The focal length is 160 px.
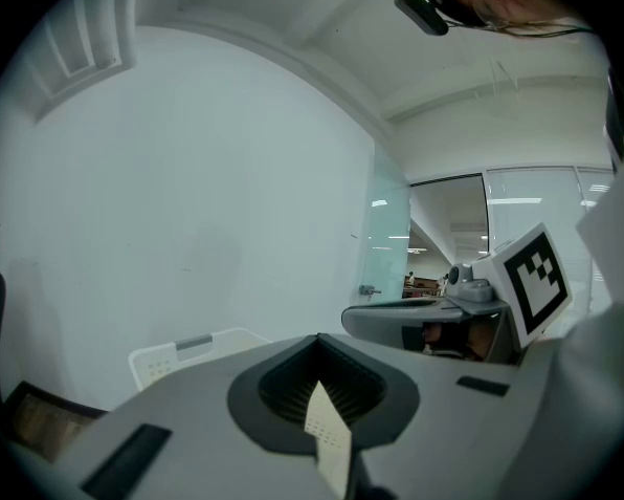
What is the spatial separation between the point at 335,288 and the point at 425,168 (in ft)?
6.314

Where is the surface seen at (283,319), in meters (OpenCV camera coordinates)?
(-0.173, 0.411, 0.884)

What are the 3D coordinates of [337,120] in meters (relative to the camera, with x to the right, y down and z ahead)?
(0.202, -1.067, 1.086)

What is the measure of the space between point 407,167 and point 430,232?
1.960 meters

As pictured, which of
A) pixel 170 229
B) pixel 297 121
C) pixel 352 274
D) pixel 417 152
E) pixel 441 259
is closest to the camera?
pixel 170 229

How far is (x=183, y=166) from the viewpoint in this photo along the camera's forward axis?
548mm

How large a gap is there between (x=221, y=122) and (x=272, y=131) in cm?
28.6

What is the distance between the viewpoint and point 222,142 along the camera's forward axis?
0.635 meters

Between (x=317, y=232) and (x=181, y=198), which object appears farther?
(x=317, y=232)

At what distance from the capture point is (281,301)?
875mm

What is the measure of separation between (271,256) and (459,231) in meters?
4.627

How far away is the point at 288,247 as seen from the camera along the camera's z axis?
35.15 inches

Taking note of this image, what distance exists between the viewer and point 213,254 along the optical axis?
0.656 metres

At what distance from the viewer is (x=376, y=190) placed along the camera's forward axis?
1.301m

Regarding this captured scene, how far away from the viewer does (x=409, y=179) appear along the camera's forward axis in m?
1.797

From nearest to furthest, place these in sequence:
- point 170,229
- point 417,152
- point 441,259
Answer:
point 170,229, point 417,152, point 441,259

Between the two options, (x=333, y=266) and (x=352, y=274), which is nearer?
(x=333, y=266)

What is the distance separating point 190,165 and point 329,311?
120.7cm

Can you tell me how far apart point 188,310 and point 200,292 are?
0.100m

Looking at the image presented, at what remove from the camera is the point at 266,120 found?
75.1 cm

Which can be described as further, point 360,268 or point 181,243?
point 360,268

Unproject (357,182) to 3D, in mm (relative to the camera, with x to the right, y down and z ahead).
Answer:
(377, -564, 1241)

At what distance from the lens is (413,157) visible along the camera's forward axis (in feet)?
5.829
